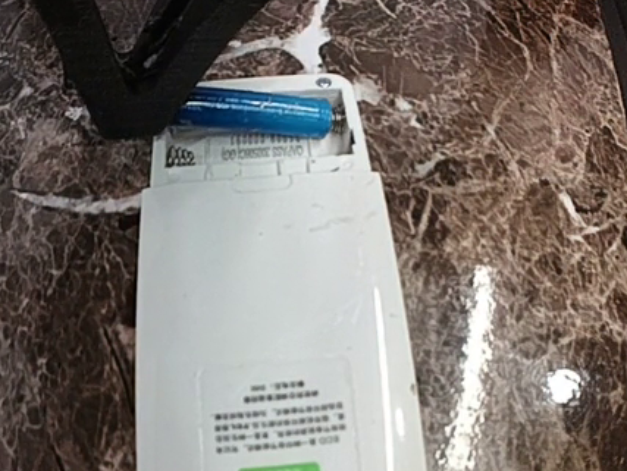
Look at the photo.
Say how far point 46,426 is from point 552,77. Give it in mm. About 184 mm
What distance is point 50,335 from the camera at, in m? About 0.109 m
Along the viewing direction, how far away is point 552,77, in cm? About 15.6 cm
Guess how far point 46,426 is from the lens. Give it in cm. About 9.9 cm
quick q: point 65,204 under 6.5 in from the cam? Yes
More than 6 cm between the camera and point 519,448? Yes
